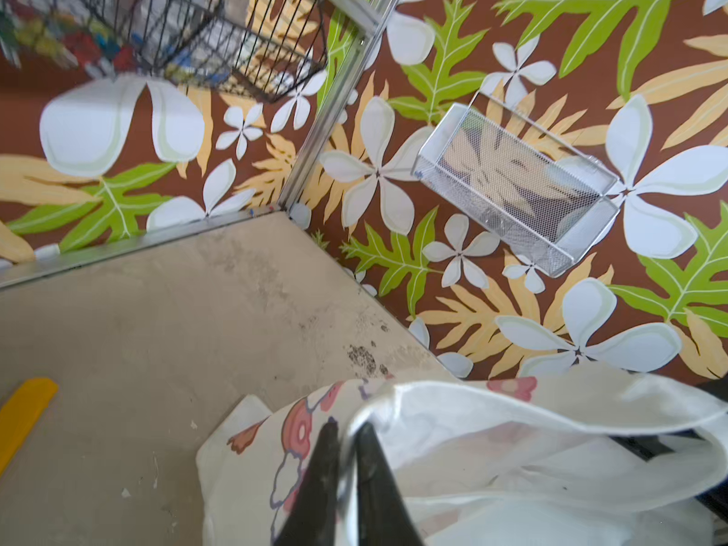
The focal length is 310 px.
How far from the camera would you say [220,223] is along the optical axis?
1.837ft

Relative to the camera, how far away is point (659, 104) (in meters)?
0.449

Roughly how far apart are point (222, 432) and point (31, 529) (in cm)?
14.3

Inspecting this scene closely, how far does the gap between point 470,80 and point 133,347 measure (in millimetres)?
624

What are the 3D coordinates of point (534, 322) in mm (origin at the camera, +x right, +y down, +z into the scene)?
(332, 91, 615)

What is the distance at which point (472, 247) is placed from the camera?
2.035 ft

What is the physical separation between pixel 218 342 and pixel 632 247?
2.120 feet

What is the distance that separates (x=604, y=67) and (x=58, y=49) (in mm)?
619

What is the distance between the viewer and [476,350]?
686 millimetres

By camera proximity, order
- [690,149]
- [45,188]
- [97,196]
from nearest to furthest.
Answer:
[45,188]
[97,196]
[690,149]

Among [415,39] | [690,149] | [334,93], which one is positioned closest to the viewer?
[690,149]

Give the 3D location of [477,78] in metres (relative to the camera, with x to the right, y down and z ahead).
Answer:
(0.194, -0.314, 0.530)

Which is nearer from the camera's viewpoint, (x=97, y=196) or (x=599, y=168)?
(x=97, y=196)

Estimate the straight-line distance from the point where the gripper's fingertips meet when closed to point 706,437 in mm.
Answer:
152

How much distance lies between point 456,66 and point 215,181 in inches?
18.13

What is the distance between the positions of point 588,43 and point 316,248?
0.552m

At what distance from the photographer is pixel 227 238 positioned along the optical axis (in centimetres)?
53.1

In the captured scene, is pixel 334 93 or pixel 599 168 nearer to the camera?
pixel 599 168

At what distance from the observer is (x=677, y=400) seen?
14.1 centimetres

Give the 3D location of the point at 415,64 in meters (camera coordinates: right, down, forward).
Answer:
(0.093, -0.361, 0.564)

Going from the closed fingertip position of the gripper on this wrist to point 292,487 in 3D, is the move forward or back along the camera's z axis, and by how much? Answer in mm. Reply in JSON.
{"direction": "forward", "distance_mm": 44}

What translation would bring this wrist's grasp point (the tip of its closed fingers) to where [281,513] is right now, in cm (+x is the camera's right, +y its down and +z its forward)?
(-3.6, 5.9, 5.1)

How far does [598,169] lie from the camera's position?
19.59 inches

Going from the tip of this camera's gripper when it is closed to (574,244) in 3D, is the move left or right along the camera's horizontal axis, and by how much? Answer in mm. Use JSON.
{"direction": "right", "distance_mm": 354}

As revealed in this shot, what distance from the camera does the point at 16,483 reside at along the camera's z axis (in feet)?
0.730

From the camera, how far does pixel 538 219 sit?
0.554 m

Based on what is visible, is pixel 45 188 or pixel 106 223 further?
pixel 106 223
